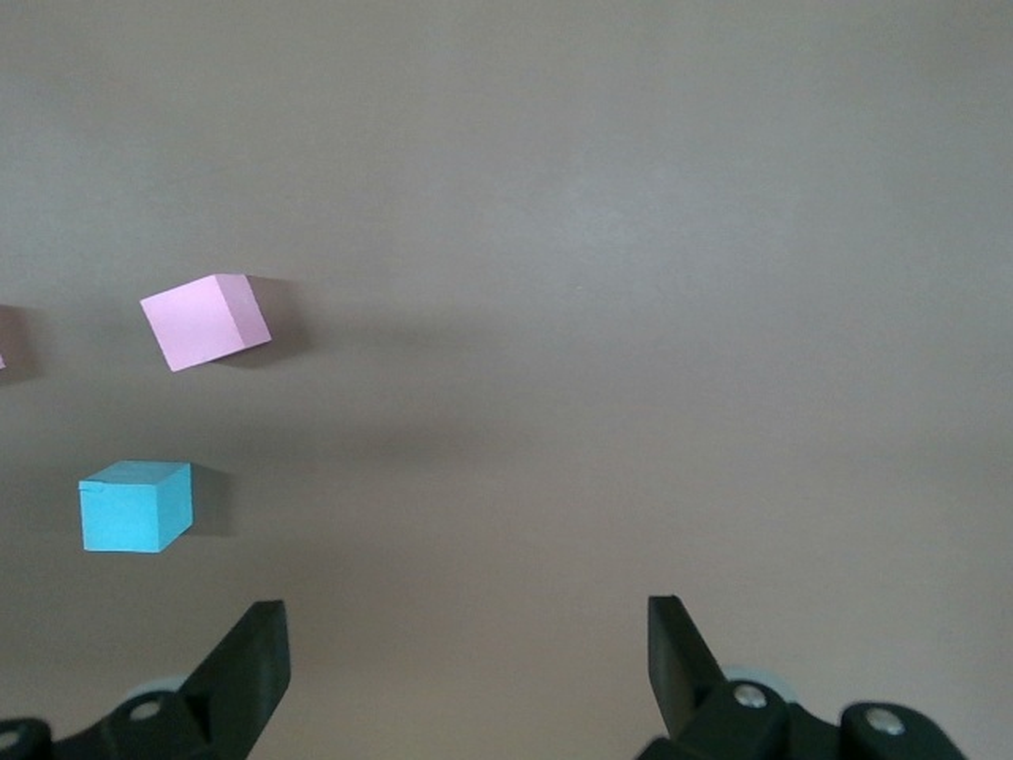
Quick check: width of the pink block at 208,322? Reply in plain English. I'd say 8.0 cm.
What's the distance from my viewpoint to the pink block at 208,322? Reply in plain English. Roughly 46.3 cm.
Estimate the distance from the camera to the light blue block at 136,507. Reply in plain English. Around 48.8 cm.
